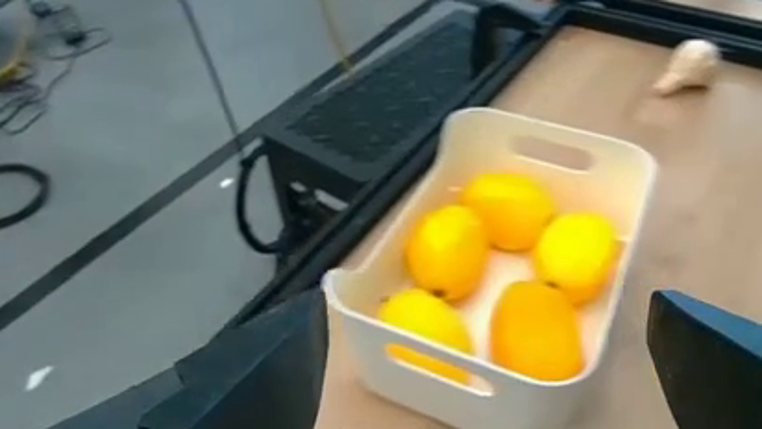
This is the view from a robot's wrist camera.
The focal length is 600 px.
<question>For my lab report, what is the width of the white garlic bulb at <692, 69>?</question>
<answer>Approximately 4.2 centimetres.</answer>
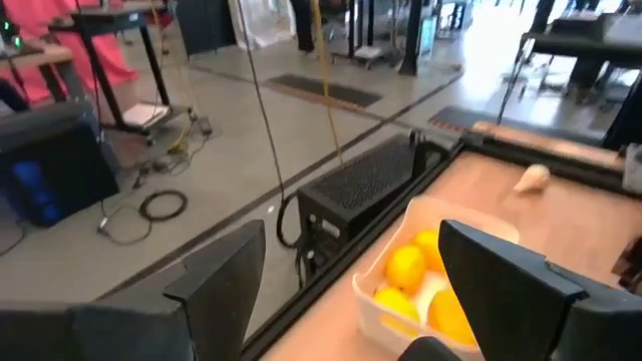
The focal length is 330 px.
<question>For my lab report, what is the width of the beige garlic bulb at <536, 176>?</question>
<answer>Approximately 4.1 centimetres.</answer>
